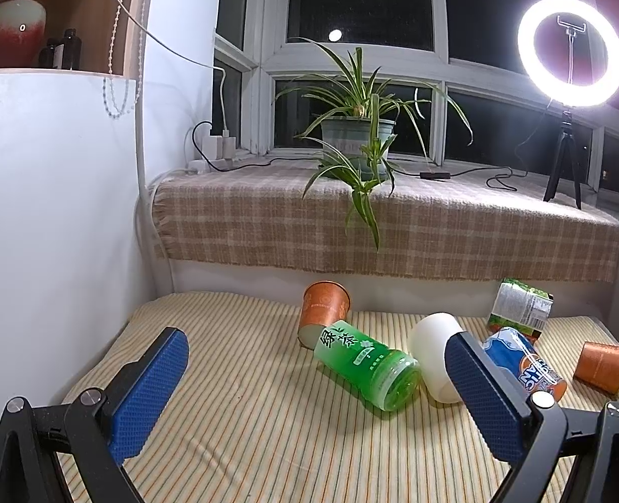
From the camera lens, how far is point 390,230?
18.24 inches

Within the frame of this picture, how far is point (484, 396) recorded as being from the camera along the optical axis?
0.074 meters

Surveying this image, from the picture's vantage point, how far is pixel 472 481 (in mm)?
204

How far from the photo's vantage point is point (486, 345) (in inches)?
13.33

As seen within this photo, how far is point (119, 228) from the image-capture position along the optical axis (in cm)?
44.3

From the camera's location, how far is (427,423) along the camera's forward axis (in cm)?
28.4

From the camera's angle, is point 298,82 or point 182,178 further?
point 298,82

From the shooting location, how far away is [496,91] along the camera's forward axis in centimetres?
98.0

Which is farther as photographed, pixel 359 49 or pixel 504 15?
pixel 504 15

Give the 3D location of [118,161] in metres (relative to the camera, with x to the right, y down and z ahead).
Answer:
(-0.311, -0.143, 0.418)

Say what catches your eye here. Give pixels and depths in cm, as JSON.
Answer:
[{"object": "green bottle", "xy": [366, 367], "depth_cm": 30.2}]

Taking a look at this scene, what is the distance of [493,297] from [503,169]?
0.894m

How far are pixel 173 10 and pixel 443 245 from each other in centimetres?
68.1

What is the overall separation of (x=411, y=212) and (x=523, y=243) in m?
0.215

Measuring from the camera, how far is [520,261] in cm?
44.9

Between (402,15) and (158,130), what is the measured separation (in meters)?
1.073

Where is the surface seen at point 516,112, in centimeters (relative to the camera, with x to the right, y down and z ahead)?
(89.4, -60.0, 101.6)

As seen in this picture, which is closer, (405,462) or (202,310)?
(405,462)
